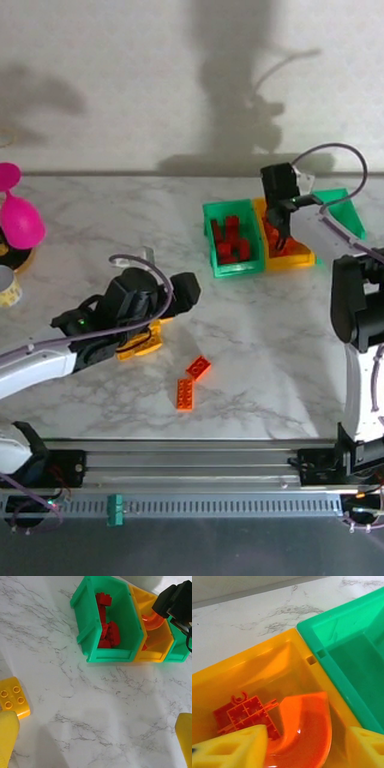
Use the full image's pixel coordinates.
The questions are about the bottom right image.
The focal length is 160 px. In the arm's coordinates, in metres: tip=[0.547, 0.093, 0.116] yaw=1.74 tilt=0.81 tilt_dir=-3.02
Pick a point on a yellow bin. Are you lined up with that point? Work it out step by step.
Yellow bin: at (257, 666)
Spot straight below the gripper: (304, 734)
Gap right in the image ≈ -0.042 m
Gap up in the image ≈ 0.056 m
Image right, in the arm's axes = (cos(yaw), sin(yaw)) = (cos(1.74), sin(1.74)) = (-0.168, 0.986)
Image up, in the arm's axes = (-sin(yaw), cos(yaw)) = (-0.986, -0.168)
Move = gap right × image right + gap up × image up = -0.042 × (-0.168, 0.986) + 0.056 × (-0.986, -0.168) = (-0.048, -0.051) m
Goal = tip + move = (0.547, 0.093) + (-0.048, -0.051) = (0.499, 0.042) m
Length of the move = √((-0.048)² + (-0.051)²) = 0.070 m
Lined up (within 0.02 m)? 0.070 ≥ 0.02, so no
